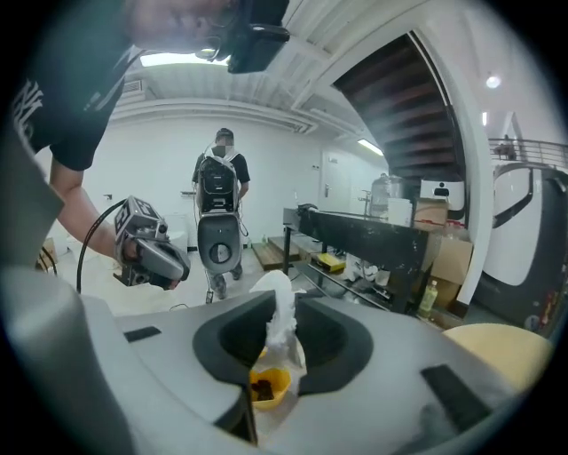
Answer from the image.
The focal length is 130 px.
Question: Are the camera and the spot at pixel x=200, y=135 separated by more than 4 metres? Yes or no?
Answer: no

Question: How far is the spot at pixel x=197, y=125 from where the picture was taken in metres? Tell me briefly.
Answer: Around 1.89 metres.

Question: Checking: how far is the black bench from my camera right now in metres? Tell me briefly. Write "N/A" for anything that's not in the picture.
Answer: Looks like 0.40 metres.

